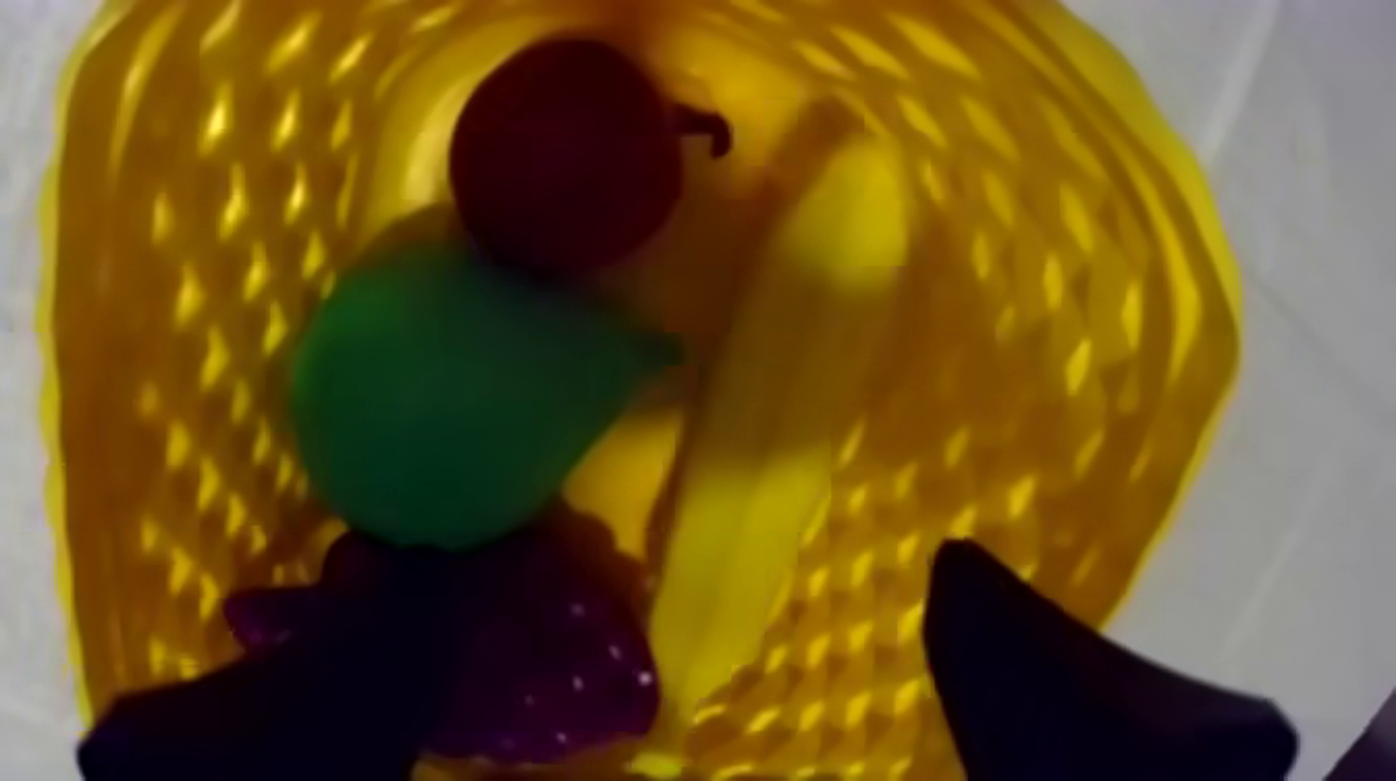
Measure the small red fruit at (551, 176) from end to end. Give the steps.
Actual span ≈ 4.6 cm
Opposite edges: (485, 250), (645, 73)
Apparent span = √((645 - 485)² + (250 - 73)²) = 239 px
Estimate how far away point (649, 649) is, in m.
0.198
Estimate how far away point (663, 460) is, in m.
0.206
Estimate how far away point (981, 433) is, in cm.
17.5
